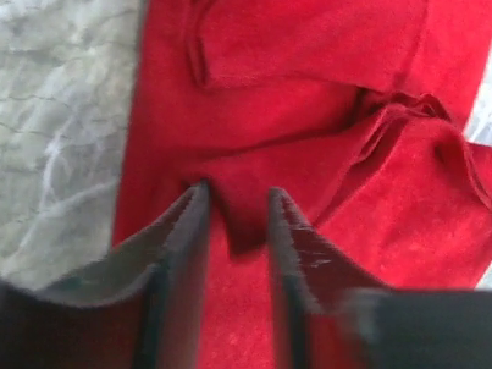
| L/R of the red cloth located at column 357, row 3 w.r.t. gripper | right |
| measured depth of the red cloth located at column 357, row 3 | 21 centimetres |
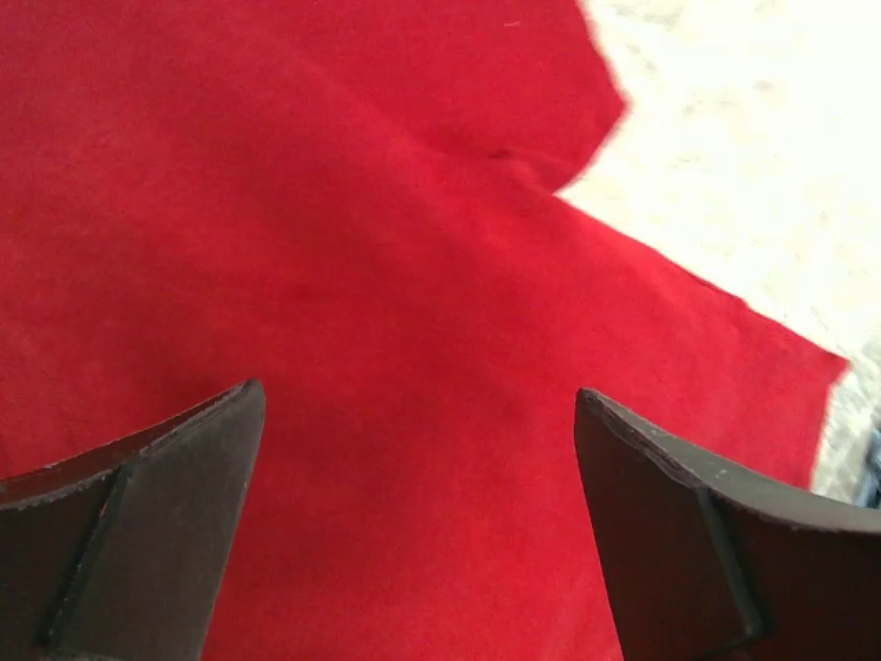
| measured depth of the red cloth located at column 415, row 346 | 25 centimetres |
